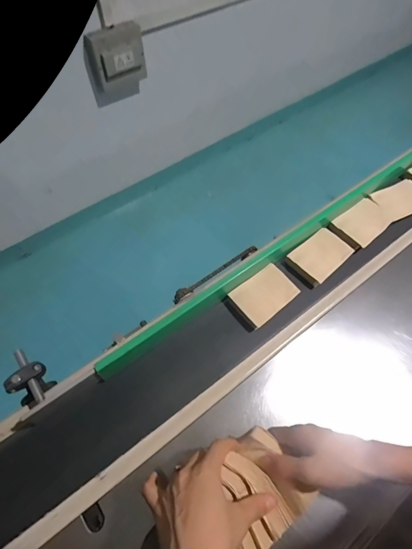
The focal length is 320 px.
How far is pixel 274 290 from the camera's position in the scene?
1.760 feet

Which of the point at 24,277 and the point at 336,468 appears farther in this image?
the point at 24,277

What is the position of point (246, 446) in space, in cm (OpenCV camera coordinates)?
(5.0, 20.9, 38.6)

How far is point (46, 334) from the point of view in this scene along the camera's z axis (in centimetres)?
119.6

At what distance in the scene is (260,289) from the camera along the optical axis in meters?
0.535

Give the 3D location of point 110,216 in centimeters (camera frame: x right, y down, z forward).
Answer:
(-40.8, -24.8, 134.7)

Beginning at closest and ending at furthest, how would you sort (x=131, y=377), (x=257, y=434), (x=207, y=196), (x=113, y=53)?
(x=257, y=434) < (x=131, y=377) < (x=113, y=53) < (x=207, y=196)

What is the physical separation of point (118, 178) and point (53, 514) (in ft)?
4.837

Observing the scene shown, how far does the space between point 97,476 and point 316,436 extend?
0.955 feet

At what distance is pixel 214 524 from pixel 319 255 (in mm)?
434

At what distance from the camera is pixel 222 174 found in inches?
95.92

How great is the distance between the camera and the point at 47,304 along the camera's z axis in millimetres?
1207

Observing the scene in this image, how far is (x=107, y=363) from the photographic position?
44.3 cm

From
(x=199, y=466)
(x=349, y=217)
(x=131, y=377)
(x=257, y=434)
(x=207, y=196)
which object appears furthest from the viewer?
(x=207, y=196)

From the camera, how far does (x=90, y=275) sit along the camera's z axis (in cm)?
128.2

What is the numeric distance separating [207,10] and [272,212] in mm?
1431

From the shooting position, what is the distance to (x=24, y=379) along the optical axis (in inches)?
17.32

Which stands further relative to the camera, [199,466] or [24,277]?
[24,277]

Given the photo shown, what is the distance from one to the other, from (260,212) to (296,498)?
2.427m

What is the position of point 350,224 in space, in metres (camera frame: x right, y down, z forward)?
(0.276, -0.094, 0.604)

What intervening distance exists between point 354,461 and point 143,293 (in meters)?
1.155

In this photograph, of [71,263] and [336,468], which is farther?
[71,263]

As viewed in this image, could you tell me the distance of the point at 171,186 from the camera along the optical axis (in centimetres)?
227.1
